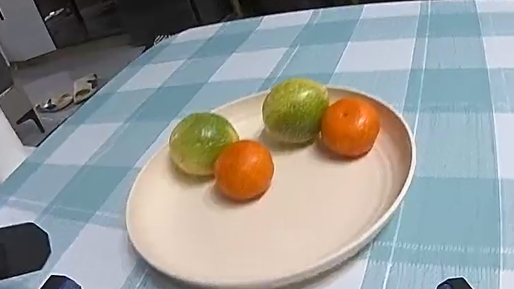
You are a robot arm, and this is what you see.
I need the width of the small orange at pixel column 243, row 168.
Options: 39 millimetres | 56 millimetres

39 millimetres

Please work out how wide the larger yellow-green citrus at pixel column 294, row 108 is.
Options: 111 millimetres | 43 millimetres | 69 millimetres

43 millimetres

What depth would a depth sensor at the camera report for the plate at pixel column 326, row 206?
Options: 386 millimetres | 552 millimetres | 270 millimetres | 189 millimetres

270 millimetres

